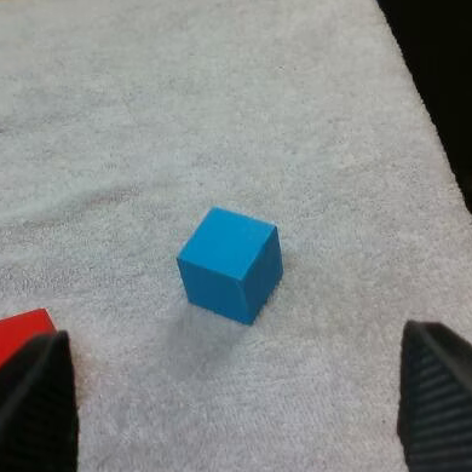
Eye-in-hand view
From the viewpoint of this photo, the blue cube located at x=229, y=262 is 14.6 inches away.
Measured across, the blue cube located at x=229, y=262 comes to 2.2 inches.
